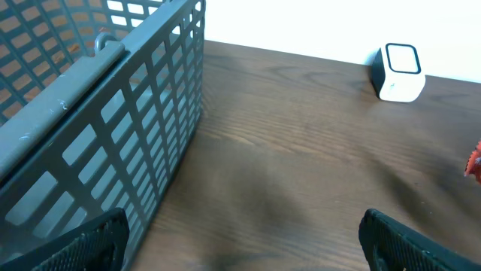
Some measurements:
Is the grey basket near (x=95, y=138) less than 20 centimetres from the gripper's fingertips?
yes
